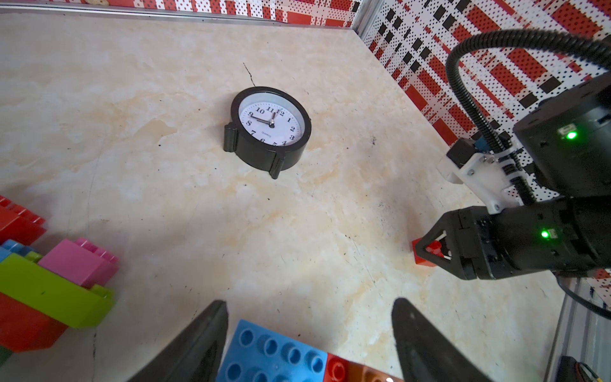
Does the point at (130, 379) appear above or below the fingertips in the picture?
Below.
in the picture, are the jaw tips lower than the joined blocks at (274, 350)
No.
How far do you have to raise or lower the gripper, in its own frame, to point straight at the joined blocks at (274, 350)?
2.2 inches down.
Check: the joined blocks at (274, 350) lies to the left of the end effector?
Yes.
